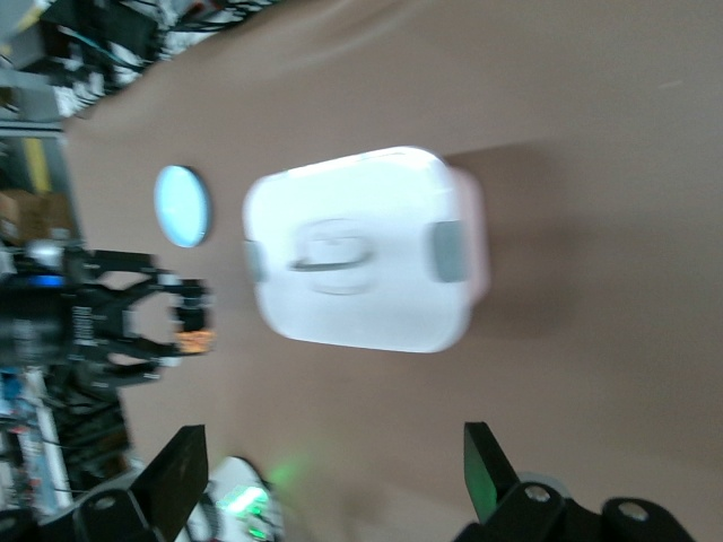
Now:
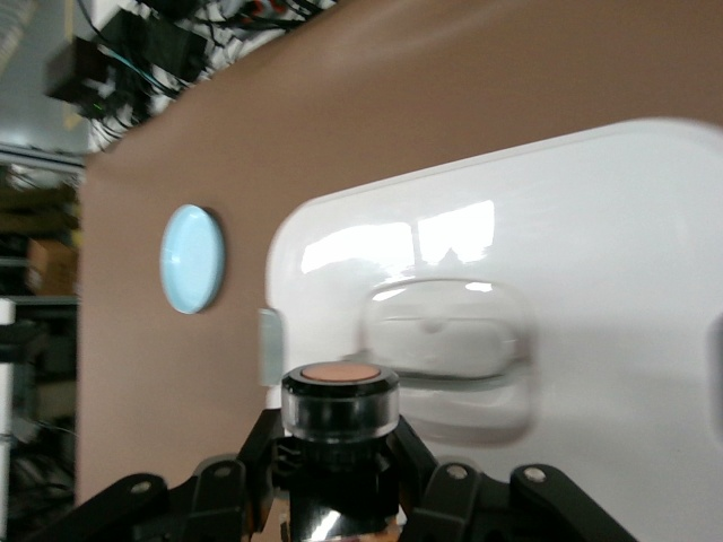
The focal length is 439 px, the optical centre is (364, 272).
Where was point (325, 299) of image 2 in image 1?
[282, 233]
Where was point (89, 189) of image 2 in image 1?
[72, 150]
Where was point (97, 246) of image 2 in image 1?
[93, 200]
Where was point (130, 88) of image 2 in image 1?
[95, 62]
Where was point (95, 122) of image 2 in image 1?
[65, 90]
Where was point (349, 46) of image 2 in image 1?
[276, 47]
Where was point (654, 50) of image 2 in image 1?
[447, 72]
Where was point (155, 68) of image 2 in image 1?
[115, 46]
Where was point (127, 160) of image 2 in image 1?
[105, 126]
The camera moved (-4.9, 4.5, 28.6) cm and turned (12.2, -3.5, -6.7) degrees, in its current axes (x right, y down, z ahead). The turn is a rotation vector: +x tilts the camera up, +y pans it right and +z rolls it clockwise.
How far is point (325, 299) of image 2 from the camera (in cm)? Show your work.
In image 1: (282, 233)
Lens distortion: small
With the camera's turn undone = (282, 233) rotated by (-12.2, 3.5, 6.7) degrees = (309, 319)
Shift in y = 319 - 299 = 20 px
Pixels from centre = 319 - 272 = 47 px
Depth = (focal length * move down - pixels from centre * move ahead) / shift = (439 * 4.5 - 47 * 28.6) / 20 = (1975.5 - 1344.2) / 20 = 631.3 / 20 = 31.6 cm
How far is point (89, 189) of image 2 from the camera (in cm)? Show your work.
In image 1: (72, 150)
Lens distortion: small
With the camera's turn undone = (72, 150) rotated by (-12.2, 3.5, 6.7) degrees = (130, 220)
Shift in x = 130 - 89 = 41 px
Pixels from centre = 130 - 364 = -234 px
Depth = (focal length * move right - pixels from centre * move ahead) / shift = (439 * (-4.9) - (-234) * 28.6) / 41 = (-2151.1 - (-6692.4)) / 41 = 4541.3 / 41 = 110.8 cm
